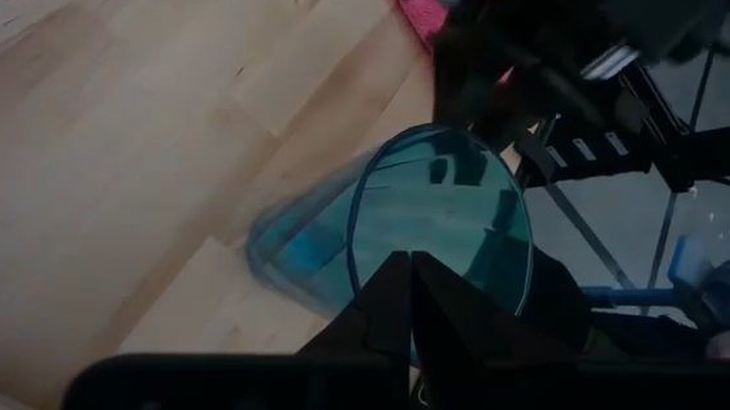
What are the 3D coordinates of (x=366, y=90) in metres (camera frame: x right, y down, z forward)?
(0.002, -0.092, 0.336)

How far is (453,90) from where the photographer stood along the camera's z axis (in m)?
0.234

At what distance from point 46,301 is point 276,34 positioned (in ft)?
0.703

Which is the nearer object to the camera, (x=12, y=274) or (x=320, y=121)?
(x=12, y=274)

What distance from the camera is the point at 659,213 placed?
7.170ft

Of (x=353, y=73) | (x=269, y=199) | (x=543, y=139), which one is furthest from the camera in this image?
(x=543, y=139)

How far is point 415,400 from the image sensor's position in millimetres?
310

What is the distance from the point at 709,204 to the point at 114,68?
3.247 m

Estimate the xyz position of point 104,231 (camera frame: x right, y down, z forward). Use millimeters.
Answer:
(-143, 15, 232)

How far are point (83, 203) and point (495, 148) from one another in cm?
23.2

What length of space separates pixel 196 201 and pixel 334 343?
0.731 feet

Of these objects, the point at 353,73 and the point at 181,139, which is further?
the point at 353,73

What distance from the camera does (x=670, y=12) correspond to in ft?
0.577

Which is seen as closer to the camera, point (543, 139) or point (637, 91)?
point (543, 139)

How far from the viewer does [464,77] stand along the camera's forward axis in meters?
0.226

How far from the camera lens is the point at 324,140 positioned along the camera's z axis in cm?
31.1

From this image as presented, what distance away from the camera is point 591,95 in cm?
24.1

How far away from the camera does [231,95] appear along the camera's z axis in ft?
0.909

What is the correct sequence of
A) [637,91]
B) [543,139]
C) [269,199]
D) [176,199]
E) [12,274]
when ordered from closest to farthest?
[12,274] < [176,199] < [269,199] < [543,139] < [637,91]

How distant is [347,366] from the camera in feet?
0.114

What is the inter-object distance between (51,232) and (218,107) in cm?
11.6

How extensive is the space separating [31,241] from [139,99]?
3.74 inches

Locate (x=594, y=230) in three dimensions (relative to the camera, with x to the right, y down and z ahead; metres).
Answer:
(1.012, 0.112, 1.832)
